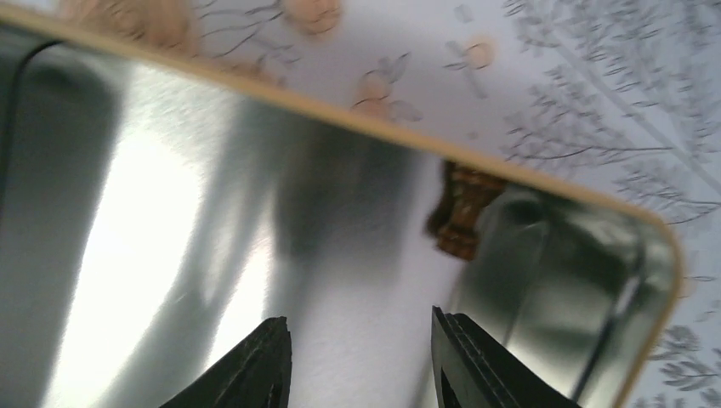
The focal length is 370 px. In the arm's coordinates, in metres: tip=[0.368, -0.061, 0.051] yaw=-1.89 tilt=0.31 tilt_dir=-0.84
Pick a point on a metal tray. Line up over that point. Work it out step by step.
Metal tray: pixel (206, 214)
Spot straight below the gripper: (353, 279)
Offset right in the image: about -0.051 m
Offset up in the image: about 0.026 m
Image right, in the arm's axes = (cos(yaw), sin(yaw)) = (cos(-1.89), sin(-1.89)) = (-0.314, -0.949)
Image up, in the arm's axes = (-sin(yaw), cos(yaw)) = (0.949, -0.314)
Move = offset right * image right + offset up * image up = -0.051 * (-0.314, -0.949) + 0.026 * (0.949, -0.314) = (0.041, 0.040) m
New position = tip + move = (0.368, -0.061) + (0.041, 0.040) = (0.409, -0.021) m
Length of the move = sqrt(0.041^2 + 0.040^2) = 0.057 m
Lined up to begin with (within 0.02 m)? 0.057 >= 0.02, so no
